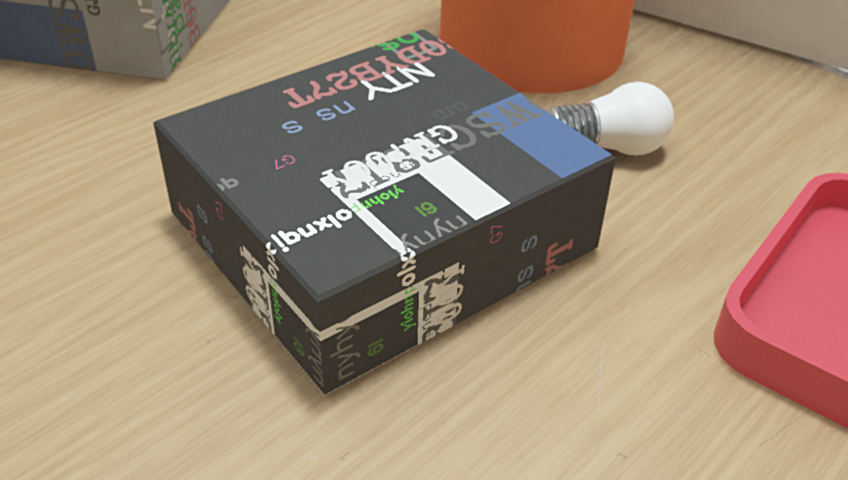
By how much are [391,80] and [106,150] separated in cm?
8.3

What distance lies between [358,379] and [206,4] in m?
0.159

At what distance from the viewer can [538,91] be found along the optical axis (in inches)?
10.79

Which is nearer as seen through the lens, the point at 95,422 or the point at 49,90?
the point at 95,422

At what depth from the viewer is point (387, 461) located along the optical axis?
174 mm

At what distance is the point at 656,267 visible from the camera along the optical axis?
21.7cm

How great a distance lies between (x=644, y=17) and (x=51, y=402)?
22.7 centimetres

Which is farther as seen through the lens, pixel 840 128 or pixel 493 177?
pixel 840 128

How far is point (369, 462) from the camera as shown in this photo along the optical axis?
17.4cm

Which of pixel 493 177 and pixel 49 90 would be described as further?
pixel 49 90

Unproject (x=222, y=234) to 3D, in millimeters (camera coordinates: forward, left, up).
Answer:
(199, 44, 1)

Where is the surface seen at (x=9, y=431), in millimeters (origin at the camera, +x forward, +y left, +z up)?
(178, 81, -37)

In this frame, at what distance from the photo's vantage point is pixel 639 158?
25.1 centimetres

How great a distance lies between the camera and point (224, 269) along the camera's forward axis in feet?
0.685

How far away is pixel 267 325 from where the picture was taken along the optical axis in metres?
0.198

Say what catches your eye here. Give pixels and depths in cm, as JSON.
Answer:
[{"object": "bulb", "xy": [622, 119], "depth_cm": 23.9}]

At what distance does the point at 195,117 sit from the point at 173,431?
0.073m

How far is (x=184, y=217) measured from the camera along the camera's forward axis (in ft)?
0.720
